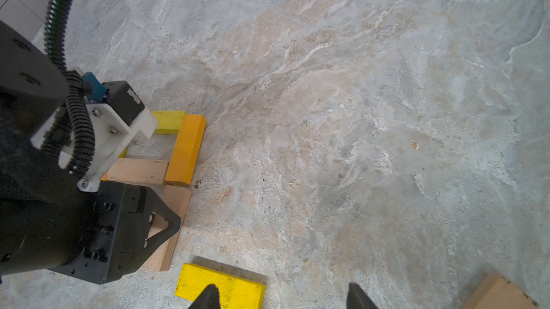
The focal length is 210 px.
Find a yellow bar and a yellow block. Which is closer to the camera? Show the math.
Yellow bar: pixel (168, 117), depth ≈ 31.1 cm
Yellow block: pixel (240, 292), depth ≈ 21.3 cm
Compare the depths: 21.3 < 31.1
Answer: yellow block
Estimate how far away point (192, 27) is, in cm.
39.7
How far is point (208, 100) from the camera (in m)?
0.33
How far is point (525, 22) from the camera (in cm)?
26.4
